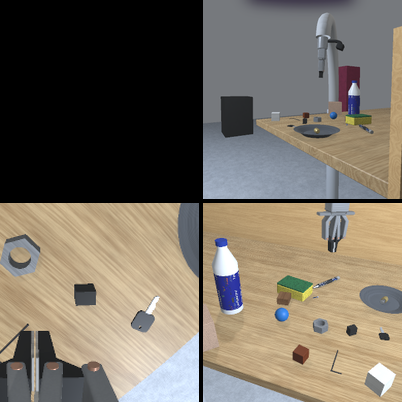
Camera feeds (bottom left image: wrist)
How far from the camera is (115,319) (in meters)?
0.402

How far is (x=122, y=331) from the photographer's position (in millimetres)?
412

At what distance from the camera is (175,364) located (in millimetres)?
1414

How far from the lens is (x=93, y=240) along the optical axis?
355mm

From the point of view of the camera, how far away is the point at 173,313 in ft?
1.356

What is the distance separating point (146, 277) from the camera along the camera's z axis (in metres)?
0.385
